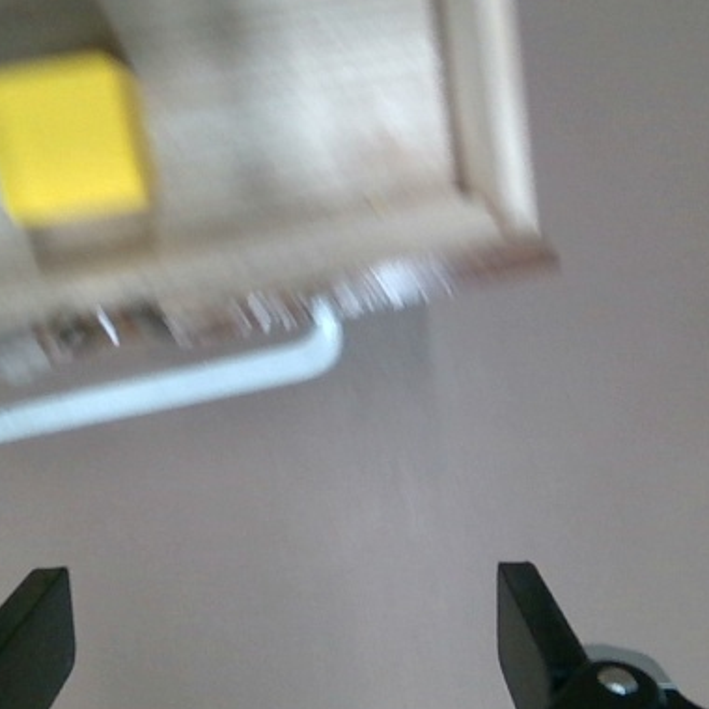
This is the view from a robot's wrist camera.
[request] Between the white handle and the drawer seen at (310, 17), which lies closer to the gripper fingers?
A. the white handle
B. the drawer
[reply] A.
